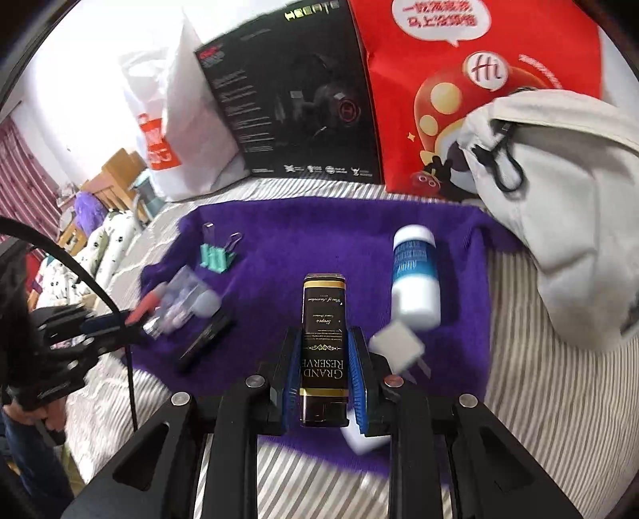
The image puts the spot at column 459, row 308 at a depth of 17 cm.
Along the camera's viewing axis, the spot at column 366, row 284 is 20 cm out.
As the crow flies, the spot at column 329, row 155 to the spot at column 459, row 308 is 22 cm.
The estimated distance from the spot at column 181, row 112 to the spot at column 183, row 89 is 3 cm.
